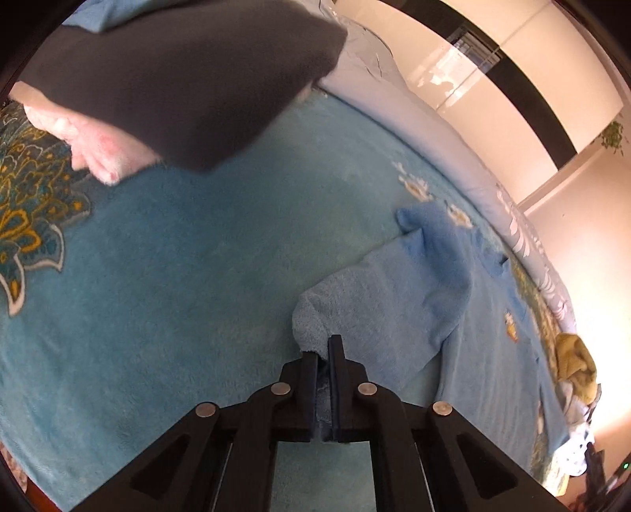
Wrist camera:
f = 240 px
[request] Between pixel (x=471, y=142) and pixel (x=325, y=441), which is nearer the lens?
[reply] Depth-wise, of pixel (x=325, y=441) and pixel (x=471, y=142), the nearer is pixel (x=325, y=441).
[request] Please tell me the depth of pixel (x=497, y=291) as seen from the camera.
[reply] The distance from the camera to pixel (x=497, y=291) is 31.1 cm.
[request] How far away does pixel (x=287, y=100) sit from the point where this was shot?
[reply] Pixel (x=287, y=100) lies at roughly 7.0 cm from the camera.
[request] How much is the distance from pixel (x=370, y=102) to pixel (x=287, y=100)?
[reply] The real-world distance between pixel (x=370, y=102) and pixel (x=287, y=100) is approximately 47.1 cm.
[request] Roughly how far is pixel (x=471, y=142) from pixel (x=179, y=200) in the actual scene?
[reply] The segment joining pixel (x=471, y=142) and pixel (x=179, y=200) has a length of 189.7 cm.
